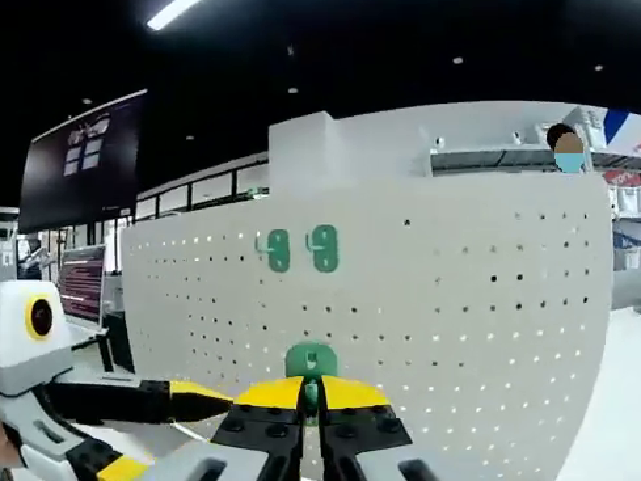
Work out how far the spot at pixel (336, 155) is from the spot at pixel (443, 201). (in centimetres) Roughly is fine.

It comes to 277cm.

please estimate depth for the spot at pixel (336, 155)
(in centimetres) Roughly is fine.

Its depth is about 285cm.

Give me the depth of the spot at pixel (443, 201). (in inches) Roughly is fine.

Around 9in.

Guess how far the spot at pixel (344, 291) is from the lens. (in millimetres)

I'd say 257mm.

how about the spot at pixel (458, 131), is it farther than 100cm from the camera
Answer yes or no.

Yes

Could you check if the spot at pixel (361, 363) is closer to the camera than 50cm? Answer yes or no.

Yes

